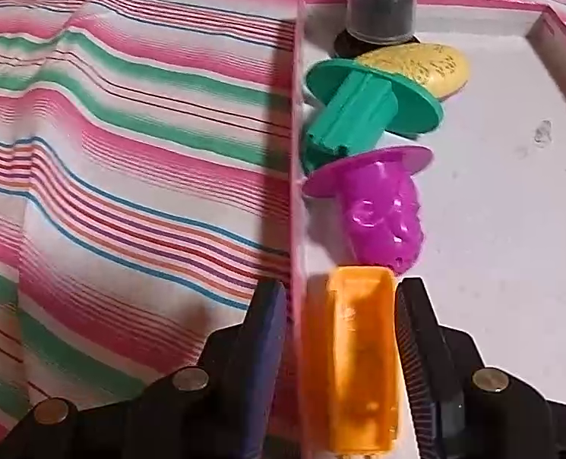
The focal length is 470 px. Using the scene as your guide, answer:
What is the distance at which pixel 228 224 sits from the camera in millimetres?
216

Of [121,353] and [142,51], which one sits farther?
[142,51]

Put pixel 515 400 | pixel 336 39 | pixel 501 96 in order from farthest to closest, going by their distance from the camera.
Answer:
pixel 336 39
pixel 501 96
pixel 515 400

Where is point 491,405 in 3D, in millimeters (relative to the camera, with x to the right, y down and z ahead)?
(35, 32, 72)

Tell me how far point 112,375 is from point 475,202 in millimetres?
182

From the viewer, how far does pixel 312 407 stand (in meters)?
0.160

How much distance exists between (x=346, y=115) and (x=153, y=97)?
0.430 ft

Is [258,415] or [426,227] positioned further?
[426,227]

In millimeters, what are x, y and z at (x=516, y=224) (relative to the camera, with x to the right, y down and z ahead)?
(112, 0, 205)

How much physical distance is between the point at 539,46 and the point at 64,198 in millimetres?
328

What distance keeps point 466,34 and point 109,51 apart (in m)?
0.258

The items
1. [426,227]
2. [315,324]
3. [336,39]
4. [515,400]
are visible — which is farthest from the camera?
[336,39]

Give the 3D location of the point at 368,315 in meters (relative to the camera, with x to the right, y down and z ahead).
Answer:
(0.030, 0.031, 0.162)

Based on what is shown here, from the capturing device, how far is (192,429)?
7.6 cm

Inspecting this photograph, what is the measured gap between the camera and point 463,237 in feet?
0.670

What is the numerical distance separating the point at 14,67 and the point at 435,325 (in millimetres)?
339

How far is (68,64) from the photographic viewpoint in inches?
10.75

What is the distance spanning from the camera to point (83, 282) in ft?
0.655

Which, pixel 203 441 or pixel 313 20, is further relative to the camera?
pixel 313 20

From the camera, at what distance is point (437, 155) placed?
0.763ft

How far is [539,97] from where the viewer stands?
0.255m

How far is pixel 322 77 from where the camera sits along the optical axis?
0.235 m

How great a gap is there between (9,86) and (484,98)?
324 mm
